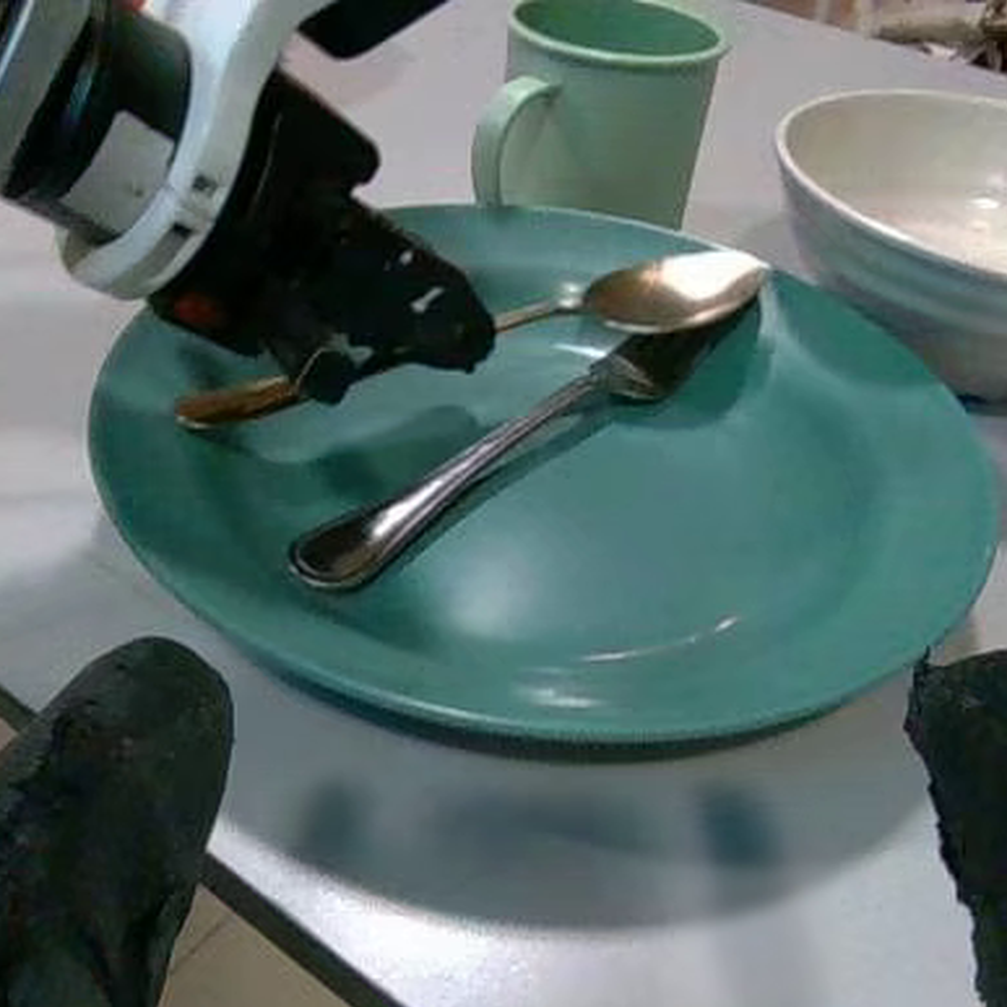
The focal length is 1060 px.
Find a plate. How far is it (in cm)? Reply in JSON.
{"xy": [716, 576], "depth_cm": 26.7}
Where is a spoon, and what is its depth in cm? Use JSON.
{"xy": [638, 292], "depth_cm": 32.8}
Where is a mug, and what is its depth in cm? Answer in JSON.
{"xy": [612, 100], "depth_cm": 34.5}
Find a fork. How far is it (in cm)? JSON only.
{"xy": [469, 474], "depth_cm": 27.5}
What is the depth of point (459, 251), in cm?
33.8
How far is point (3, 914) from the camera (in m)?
0.062
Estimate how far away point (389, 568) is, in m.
0.259
